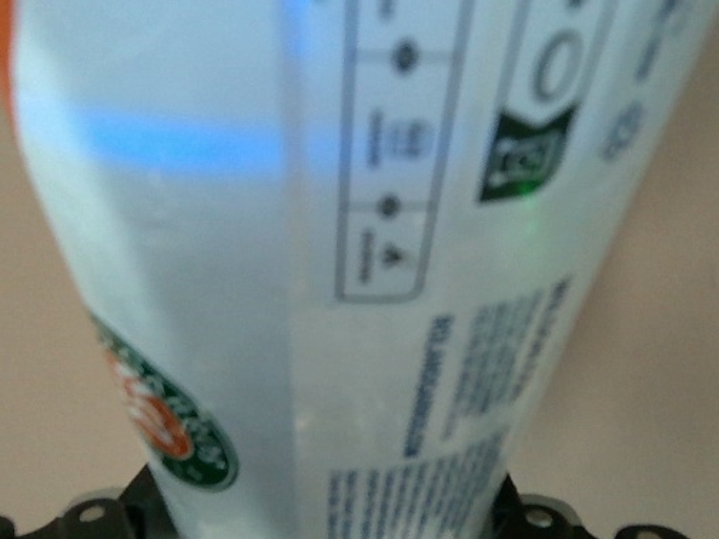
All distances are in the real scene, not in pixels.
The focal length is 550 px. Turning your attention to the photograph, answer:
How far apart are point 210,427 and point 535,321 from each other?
46 millimetres

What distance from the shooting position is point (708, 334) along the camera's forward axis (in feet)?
0.610

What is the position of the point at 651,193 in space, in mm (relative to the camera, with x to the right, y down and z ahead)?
(97, -25, 181)

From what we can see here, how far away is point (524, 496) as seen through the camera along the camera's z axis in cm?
12.2

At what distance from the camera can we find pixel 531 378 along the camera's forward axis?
0.400 feet

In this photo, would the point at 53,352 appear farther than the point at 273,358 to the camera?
Yes

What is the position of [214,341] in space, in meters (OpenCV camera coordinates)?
(-0.016, 0.008, 0.061)

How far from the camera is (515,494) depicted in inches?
4.82

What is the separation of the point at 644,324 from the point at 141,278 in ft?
0.592

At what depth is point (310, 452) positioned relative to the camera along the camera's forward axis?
0.072 meters

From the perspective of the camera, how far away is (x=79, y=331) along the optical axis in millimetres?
249

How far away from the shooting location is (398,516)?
0.276ft

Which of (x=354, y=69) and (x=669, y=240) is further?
(x=669, y=240)

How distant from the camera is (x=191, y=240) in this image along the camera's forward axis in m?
0.053

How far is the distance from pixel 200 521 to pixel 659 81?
0.111 meters

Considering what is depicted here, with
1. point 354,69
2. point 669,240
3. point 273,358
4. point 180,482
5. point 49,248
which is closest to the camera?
point 354,69

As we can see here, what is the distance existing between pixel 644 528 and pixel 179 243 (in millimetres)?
104
